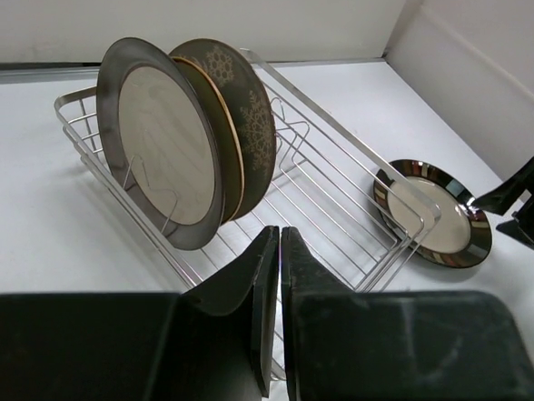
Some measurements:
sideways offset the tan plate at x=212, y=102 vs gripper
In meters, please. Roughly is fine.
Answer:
Probably 0.07 m to the left.
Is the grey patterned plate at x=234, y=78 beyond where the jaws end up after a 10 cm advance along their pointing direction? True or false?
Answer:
true
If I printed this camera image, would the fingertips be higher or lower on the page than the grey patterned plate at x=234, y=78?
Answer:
The fingertips are lower in the camera image.
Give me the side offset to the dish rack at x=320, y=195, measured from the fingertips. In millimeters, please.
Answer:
Roughly 50 mm to the right for the dish rack at x=320, y=195.
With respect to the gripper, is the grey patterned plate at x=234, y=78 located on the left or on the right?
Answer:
Going by the photo, left.
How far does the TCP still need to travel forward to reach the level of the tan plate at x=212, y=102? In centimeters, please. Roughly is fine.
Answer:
Close to 19 cm.
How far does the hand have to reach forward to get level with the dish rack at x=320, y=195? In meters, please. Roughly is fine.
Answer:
That'd be 0.27 m.
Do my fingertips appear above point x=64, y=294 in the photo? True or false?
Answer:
True.
